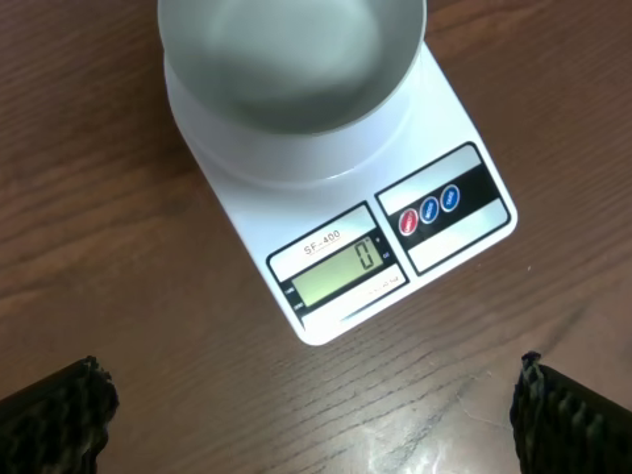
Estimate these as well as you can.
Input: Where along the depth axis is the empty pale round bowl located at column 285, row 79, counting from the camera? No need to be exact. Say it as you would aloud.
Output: twenty-three centimetres
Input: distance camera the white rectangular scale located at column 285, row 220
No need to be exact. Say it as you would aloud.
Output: twenty-five centimetres
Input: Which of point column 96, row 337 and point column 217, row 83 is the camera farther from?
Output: point column 96, row 337
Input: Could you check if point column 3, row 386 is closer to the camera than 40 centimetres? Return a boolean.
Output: true
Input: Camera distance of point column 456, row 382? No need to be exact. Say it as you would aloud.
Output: twenty-seven centimetres
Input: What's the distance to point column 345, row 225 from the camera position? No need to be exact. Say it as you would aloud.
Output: twenty-five centimetres
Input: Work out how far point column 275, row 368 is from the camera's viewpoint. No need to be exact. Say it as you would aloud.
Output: twenty-six centimetres
